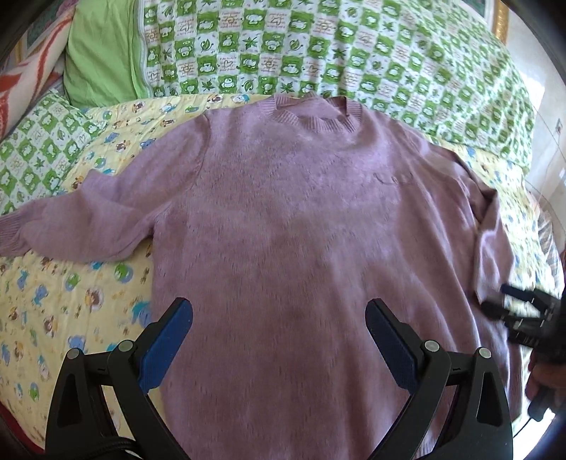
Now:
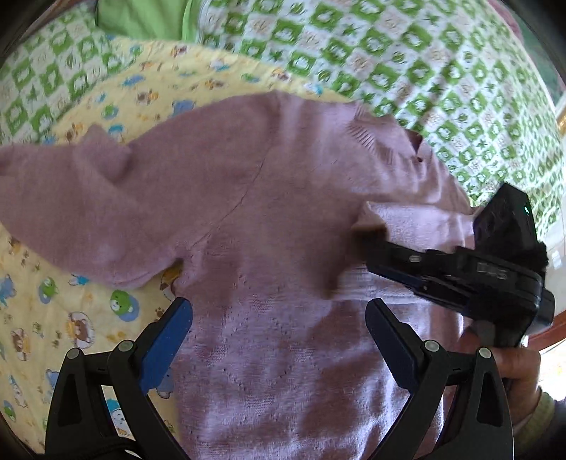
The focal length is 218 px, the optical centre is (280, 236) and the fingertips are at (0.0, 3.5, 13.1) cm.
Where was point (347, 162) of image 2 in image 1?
[271, 139]
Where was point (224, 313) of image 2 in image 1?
[183, 256]
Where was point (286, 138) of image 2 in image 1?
[219, 139]
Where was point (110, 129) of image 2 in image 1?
[103, 172]
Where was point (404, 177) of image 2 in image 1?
[331, 134]
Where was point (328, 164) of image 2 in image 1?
[254, 145]
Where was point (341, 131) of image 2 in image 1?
[265, 120]
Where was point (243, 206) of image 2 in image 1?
[192, 190]
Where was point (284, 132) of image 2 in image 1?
[216, 136]
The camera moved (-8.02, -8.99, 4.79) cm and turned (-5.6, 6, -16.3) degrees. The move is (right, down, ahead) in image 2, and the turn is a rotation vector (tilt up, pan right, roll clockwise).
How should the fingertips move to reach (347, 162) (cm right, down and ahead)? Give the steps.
In image 1: (271, 139)
Lens distortion: small
Without the rotation = (271, 139) rotated by (5.6, -6, 16.3) degrees = (280, 110)
Shift in x = 280 - 347 = -67 px
Pixels from centre = 280 - 280 = 0 px
Depth = (focal length * move right - pixels from centre * move ahead) / shift = (218 * (-8.02) - 0 * 4.79) / (-67) = (-1748.36 - 0) / (-67) = -1748.36 / (-67) = 26.1 cm
Right of the camera ≈ 8.7 cm
Down from the camera ≈ -9.5 cm
From the fingertips = (right, down, depth) - fingertips = (8.7, -9.5, 26.1) - (0.0, 3.5, 13.1) = (8.7, -13.0, 13.0) cm
Would the fingertips close on that exact spot? no
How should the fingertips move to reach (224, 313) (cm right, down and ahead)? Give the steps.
In image 1: (183, 256)
Lens distortion: small
Without the rotation = (183, 256) rotated by (5.6, -6, 16.3) degrees = (155, 202)
Shift in y = 202 - 313 = -111 px
Pixels from centre = 202 - 236 = -34 px
Depth = (focal length * move down - pixels from centre * move ahead) / shift = (218 * (-8.99) - (-34) * 4.79) / (-111) = (-1959.82 - (-162.86)) / (-111) = -1796.96 / (-111) = 16.2 cm
Right of the camera ≈ -4.4 cm
Down from the camera ≈ 6.2 cm
From the fingertips = (right, down, depth) - fingertips = (-4.4, 6.2, 16.2) - (0.0, 3.5, 13.1) = (-4.4, 2.7, 3.1) cm
Would the fingertips close on that exact spot? no
